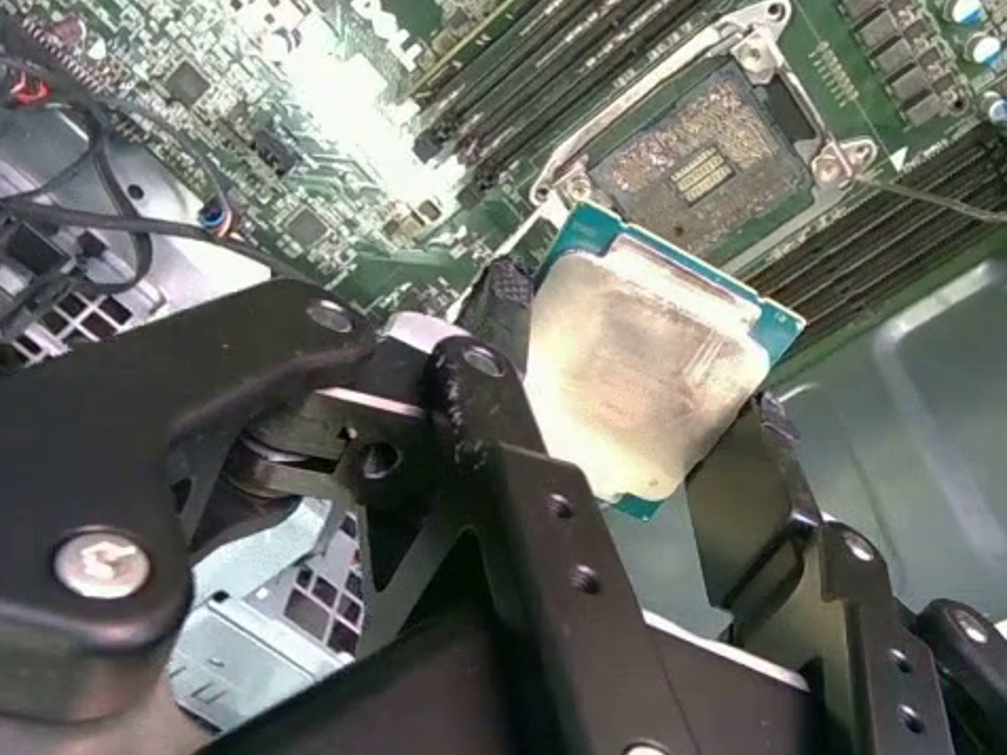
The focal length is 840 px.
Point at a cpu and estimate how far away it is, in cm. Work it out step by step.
Position in the image: (644, 373)
Edge pixels: (531, 311), (728, 423)
Apparent size = √((728 − 531)² + (423 − 311)²) = 227 px
Physical size ≈ 4.1 cm
Distance from the camera = focal length × physical size / apparent size = 840 × 4.1 / 227 = 15.2 cm
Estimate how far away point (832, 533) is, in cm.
12.0
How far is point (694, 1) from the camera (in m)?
0.255
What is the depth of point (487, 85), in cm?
26.8
